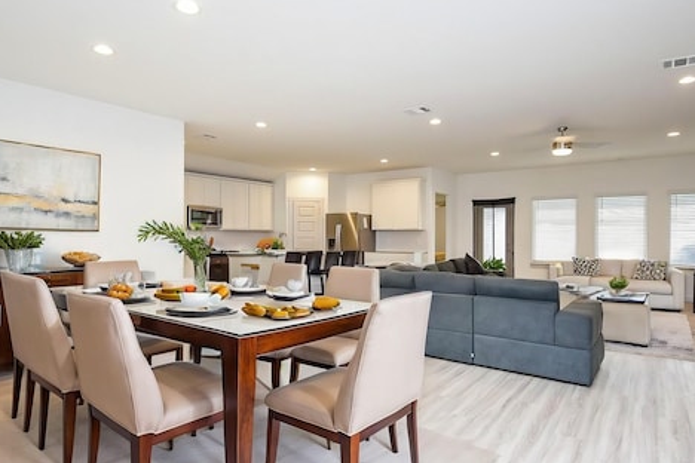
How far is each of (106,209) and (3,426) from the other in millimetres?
2399

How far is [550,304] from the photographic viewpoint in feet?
11.5

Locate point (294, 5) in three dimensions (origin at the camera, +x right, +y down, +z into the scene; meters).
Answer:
(-0.31, -1.35, 2.59)

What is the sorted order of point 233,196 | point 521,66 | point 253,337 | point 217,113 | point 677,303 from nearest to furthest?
1. point 253,337
2. point 521,66
3. point 217,113
4. point 677,303
5. point 233,196

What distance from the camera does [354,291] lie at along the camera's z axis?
2.95 metres

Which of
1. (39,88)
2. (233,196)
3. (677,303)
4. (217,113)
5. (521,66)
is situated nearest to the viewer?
(521,66)

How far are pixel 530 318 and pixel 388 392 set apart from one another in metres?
2.26

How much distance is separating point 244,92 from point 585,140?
467cm

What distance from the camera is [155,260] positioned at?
494 centimetres

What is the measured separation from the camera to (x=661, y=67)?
3.38m

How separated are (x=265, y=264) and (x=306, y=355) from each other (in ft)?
17.3

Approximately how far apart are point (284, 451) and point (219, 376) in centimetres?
67

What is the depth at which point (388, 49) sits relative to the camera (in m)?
3.19

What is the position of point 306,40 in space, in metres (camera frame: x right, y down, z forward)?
(-0.28, -1.34, 3.07)

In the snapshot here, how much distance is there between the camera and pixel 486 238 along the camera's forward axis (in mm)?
9372

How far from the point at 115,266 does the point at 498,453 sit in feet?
9.67

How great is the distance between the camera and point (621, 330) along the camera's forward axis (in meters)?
4.61

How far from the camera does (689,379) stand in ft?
11.5

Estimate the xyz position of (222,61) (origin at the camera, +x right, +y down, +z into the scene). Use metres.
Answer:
(-0.99, -1.34, 3.45)

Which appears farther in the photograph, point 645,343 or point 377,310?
point 645,343

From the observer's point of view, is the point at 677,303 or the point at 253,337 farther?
the point at 677,303

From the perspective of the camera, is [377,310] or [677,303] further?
[677,303]

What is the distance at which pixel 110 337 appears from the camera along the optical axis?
1593 millimetres
